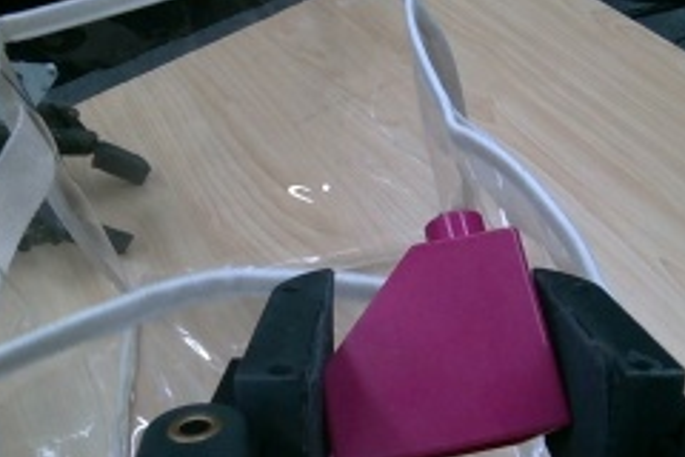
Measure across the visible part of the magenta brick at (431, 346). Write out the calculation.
Real span: about 3.1 cm
Opposite edges: (410, 252), (456, 456)
Span in pixels = sqrt((456 - 410)^2 + (456 - 252)^2) = 209 px
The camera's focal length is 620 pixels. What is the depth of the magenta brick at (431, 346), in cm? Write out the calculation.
Depth = focal length * real span / span in pixels = 620 * 3.1 / 209 = 9.2 cm
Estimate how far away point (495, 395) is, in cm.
8.6
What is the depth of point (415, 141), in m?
0.491
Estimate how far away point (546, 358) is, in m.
0.087
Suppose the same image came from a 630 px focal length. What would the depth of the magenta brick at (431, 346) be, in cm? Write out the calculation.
Depth = focal length * real span / span in pixels = 630 * 3.1 / 209 = 9.3 cm
